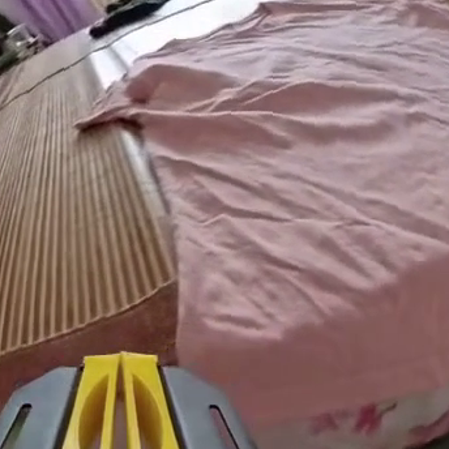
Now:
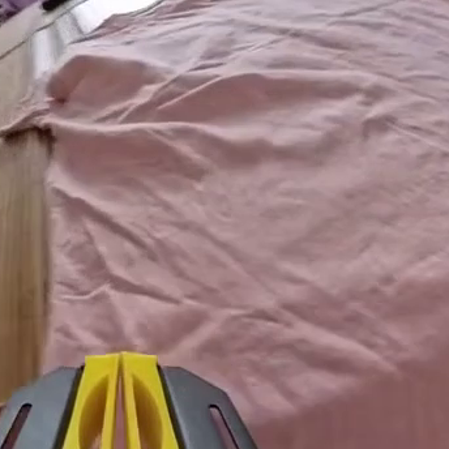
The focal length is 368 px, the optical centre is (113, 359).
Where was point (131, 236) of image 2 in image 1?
[239, 183]
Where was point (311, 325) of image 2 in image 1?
[392, 226]
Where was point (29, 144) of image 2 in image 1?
[113, 132]
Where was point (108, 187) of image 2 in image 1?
[209, 154]
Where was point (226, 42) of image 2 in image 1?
[288, 62]
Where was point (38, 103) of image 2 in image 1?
[117, 102]
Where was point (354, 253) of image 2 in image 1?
[413, 188]
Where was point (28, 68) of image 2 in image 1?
[91, 79]
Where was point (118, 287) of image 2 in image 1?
[235, 214]
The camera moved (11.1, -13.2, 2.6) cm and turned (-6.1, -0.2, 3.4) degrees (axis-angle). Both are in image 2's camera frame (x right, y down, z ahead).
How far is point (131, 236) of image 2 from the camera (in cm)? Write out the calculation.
Same point in image 1: (239, 183)
Lens distortion: too large to triangulate
Estimated depth ≈ 31.8 cm
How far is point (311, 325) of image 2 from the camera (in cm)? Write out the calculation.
Same point in image 1: (392, 226)
Lens distortion: too large to triangulate
Estimated depth ≈ 20.9 cm
